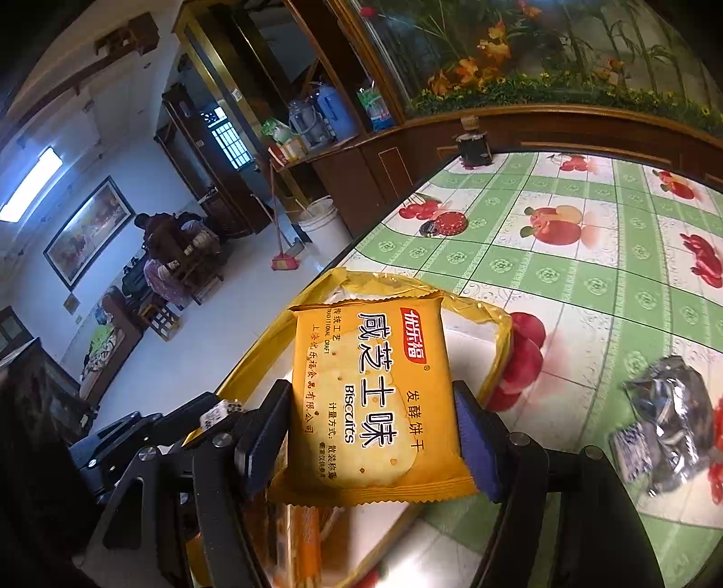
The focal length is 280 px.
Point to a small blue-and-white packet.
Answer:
(631, 446)

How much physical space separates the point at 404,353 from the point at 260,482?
75mm

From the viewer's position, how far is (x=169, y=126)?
104.14 inches

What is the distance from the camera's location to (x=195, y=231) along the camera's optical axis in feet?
8.75

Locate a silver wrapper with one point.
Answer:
(669, 416)

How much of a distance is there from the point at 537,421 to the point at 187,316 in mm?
3310

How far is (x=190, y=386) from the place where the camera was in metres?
1.73

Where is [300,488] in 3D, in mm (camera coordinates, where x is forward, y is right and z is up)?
(86, -25, -65)

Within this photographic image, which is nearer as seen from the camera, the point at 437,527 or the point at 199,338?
the point at 437,527

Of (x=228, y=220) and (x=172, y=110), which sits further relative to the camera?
(x=228, y=220)

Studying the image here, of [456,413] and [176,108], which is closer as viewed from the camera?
[456,413]

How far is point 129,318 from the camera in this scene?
3014mm

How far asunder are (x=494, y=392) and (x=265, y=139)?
6.842 feet

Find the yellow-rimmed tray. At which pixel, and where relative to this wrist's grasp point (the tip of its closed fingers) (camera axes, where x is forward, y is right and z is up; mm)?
(499,337), offset (31, 81, 20)

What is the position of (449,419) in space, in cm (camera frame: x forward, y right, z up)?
(9.8, 3.1, -4.1)

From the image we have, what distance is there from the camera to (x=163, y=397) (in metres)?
1.81

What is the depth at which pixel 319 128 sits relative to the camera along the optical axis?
132.6 centimetres

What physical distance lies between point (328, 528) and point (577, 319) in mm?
235

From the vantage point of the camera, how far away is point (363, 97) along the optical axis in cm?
109.7

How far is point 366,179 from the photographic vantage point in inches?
52.96
